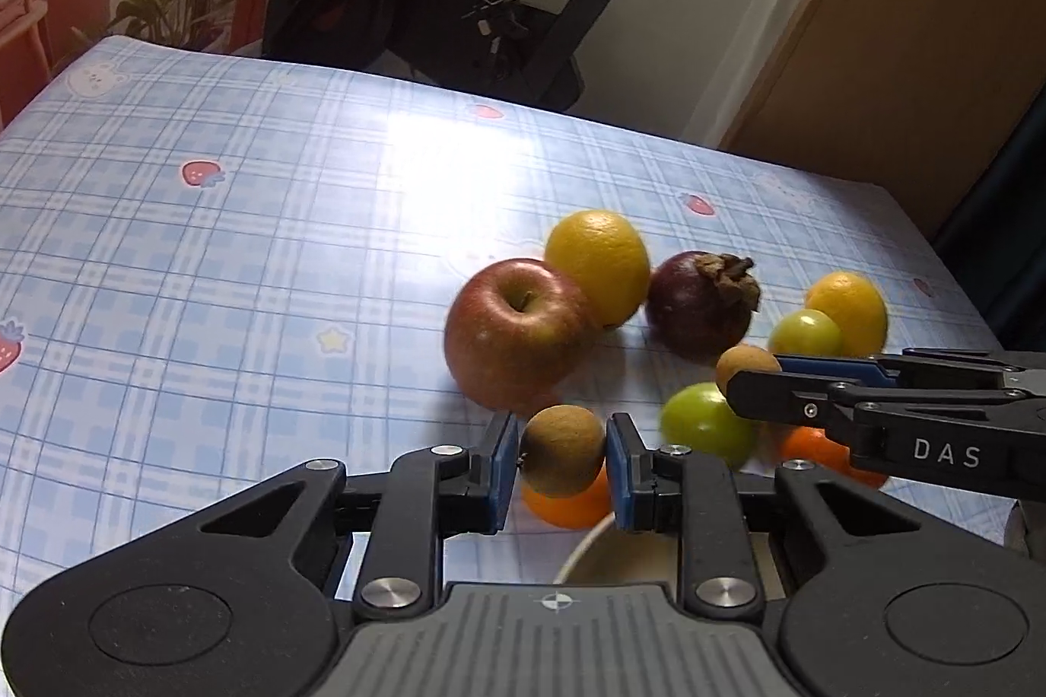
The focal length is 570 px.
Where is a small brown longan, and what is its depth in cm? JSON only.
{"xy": [563, 449], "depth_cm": 13.3}
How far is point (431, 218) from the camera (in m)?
0.312
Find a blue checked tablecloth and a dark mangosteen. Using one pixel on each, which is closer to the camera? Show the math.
Blue checked tablecloth: pixel (190, 261), depth ≈ 23.1 cm
Dark mangosteen: pixel (700, 303), depth ≈ 27.5 cm
Compare the depths: 23.1 < 27.5
Answer: blue checked tablecloth
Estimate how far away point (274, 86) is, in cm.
34.8
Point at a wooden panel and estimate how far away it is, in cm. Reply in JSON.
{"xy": [951, 2], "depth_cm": 45.7}
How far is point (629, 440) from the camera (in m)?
0.120
